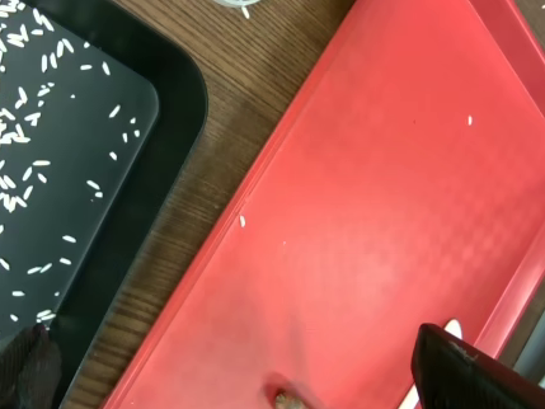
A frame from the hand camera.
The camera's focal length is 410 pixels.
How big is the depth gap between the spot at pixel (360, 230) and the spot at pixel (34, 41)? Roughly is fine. 11 cm
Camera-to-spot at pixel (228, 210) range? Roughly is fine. 23 cm
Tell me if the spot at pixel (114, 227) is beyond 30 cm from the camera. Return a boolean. false
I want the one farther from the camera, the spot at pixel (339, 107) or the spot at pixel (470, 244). the spot at pixel (470, 244)
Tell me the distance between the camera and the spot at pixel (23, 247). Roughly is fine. 18 cm
